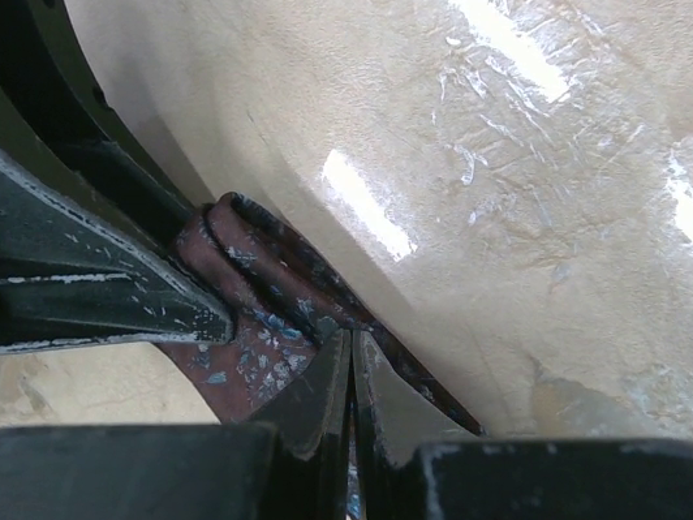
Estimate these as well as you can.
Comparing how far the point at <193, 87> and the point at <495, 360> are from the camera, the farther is the point at <193, 87>.
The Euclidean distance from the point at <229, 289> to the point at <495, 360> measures 86 mm.
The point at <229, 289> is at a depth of 158 mm.
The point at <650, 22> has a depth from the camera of 133 mm.
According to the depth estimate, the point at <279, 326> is 154 mm from the camera.
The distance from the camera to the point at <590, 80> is 140 mm.
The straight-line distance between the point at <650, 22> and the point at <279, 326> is 130 mm.
